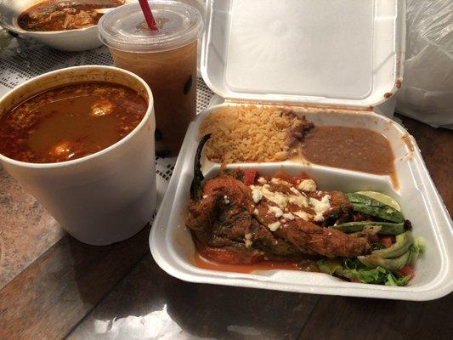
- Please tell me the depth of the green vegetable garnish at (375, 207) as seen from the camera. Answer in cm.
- 42.7 cm
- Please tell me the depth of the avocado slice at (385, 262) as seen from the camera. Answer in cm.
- 38.8 cm
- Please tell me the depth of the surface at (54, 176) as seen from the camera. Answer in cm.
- 33.5 cm
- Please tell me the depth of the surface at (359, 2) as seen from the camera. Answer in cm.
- 52.0 cm
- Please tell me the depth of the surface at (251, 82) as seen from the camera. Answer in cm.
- 51.6 cm
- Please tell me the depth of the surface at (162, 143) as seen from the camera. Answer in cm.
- 49.4 cm
